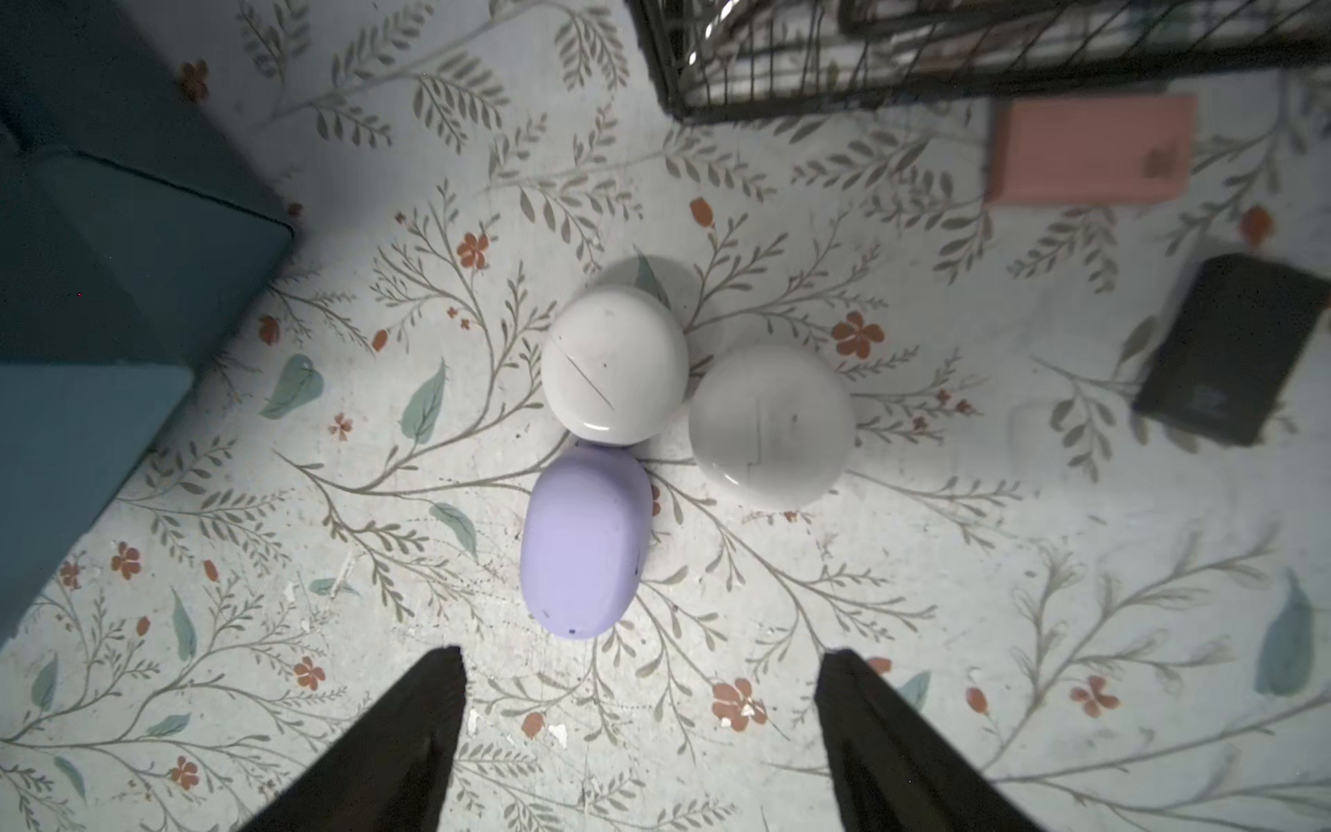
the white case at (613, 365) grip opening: 5 cm
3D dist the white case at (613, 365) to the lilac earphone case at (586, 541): 5 cm
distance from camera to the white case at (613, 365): 15 cm
